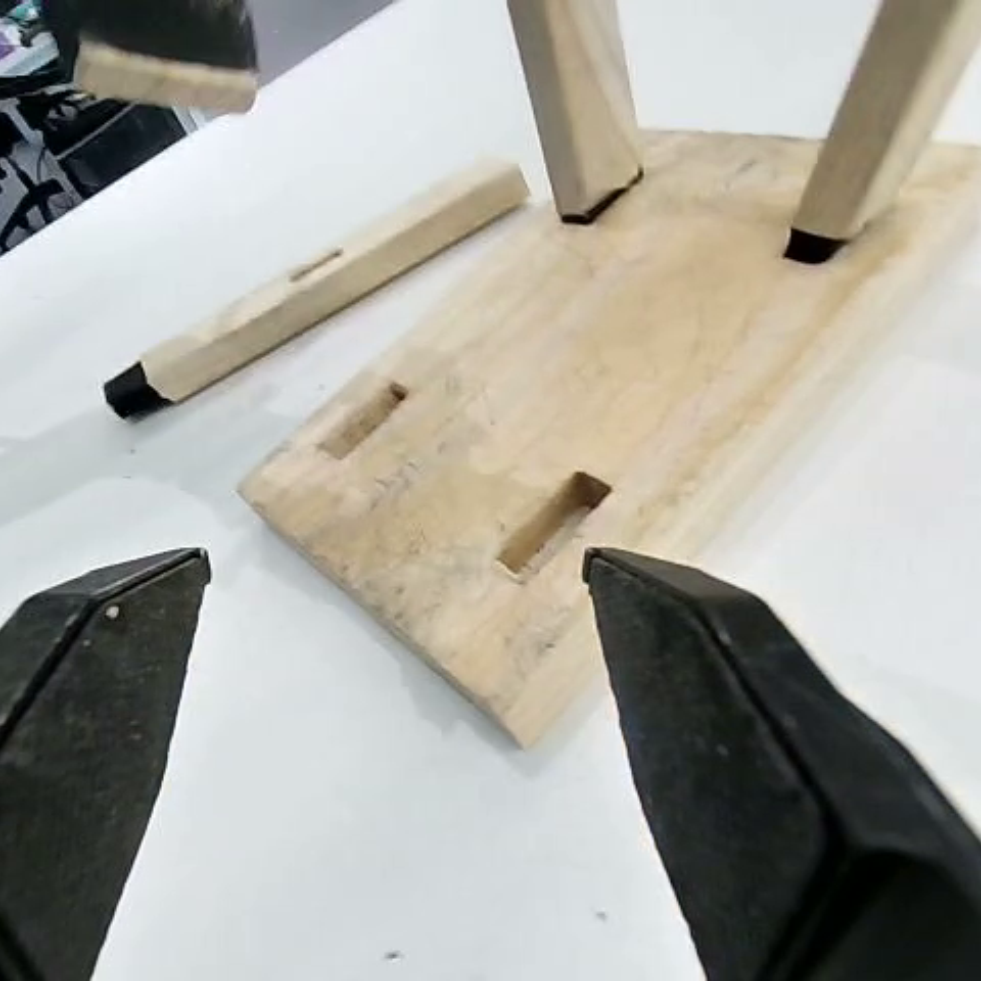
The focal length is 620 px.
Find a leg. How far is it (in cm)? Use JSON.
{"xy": [920, 45], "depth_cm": 14.4}
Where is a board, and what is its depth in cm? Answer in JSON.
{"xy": [610, 383], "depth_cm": 19.5}
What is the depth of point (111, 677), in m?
0.072
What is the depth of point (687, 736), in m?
0.070
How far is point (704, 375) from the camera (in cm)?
18.3
